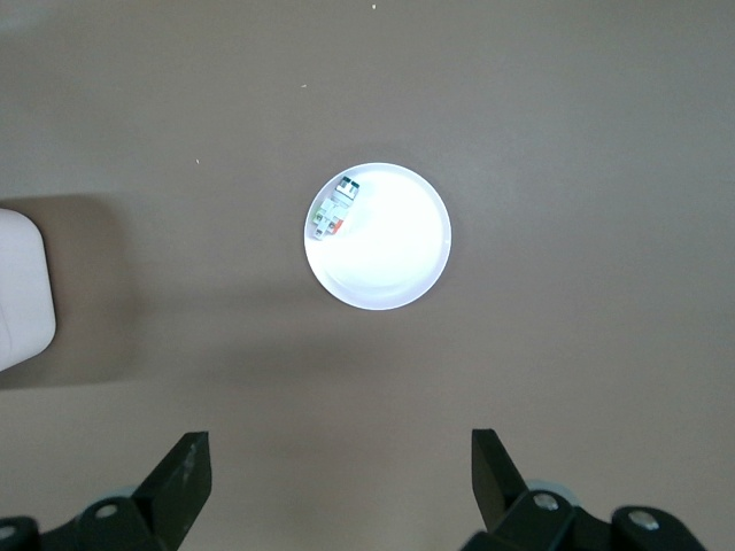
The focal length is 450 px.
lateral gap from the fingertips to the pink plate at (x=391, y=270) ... right 0.042 meters
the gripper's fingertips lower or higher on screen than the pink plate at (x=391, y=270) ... lower
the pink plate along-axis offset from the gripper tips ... 0.416 meters
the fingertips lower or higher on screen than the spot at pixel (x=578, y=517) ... higher
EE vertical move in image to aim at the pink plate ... up
